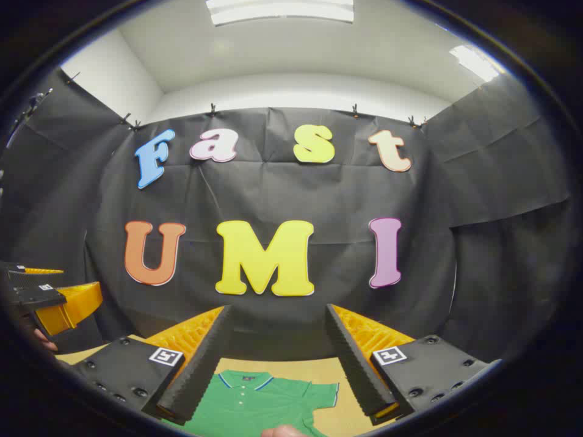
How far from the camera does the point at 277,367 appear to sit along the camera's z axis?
53.3cm

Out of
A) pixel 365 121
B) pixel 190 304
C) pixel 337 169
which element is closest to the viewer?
pixel 190 304

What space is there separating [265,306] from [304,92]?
7.015 ft

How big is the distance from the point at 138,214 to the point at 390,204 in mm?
1076

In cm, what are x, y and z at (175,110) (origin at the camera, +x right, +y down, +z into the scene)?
(-133.8, -148.5, 166.9)

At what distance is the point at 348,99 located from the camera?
161.8 cm

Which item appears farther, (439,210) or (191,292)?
(439,210)

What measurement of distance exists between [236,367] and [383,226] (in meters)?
0.830

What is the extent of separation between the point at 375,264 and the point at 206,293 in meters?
0.626

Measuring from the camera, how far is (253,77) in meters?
1.751

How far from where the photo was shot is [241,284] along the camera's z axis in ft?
2.046

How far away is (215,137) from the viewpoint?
82.5 centimetres

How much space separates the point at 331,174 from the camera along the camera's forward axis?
0.802 m

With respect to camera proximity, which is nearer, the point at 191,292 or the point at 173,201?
the point at 191,292

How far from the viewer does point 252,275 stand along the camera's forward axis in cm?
63.4

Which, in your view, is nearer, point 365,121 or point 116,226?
point 116,226

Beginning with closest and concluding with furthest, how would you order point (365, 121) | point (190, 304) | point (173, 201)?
point (190, 304), point (173, 201), point (365, 121)

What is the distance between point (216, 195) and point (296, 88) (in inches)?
71.60

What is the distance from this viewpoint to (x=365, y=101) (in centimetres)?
161.9

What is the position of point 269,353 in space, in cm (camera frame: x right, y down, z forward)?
(-7.0, 58.3, 57.3)

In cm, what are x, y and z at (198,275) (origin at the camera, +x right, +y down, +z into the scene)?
(-33.2, 23.3, 61.4)

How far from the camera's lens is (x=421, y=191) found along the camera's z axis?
0.761m

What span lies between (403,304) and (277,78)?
8.513 feet
